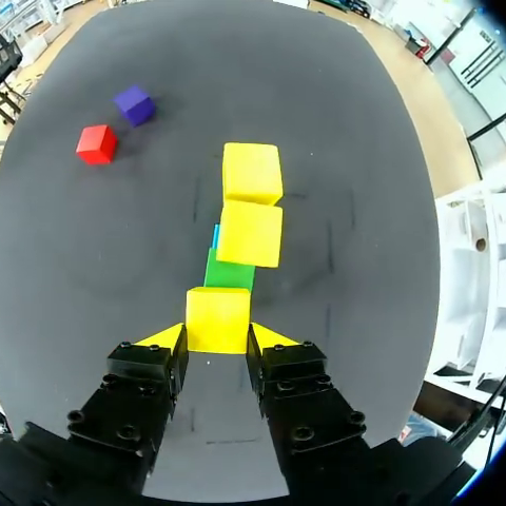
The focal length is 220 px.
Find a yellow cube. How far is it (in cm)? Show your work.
Position in the image: (218, 319)
Opposite edges: (186, 320), (249, 320)
Apparent span = 249 - 186 = 63 px
True span ≈ 2.8 cm
Distance = focal length × true span / apparent span = 220 × 2.8 / 63 = 9.8 cm
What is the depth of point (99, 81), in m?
0.214
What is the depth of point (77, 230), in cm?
19.0
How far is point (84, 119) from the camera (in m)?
0.206
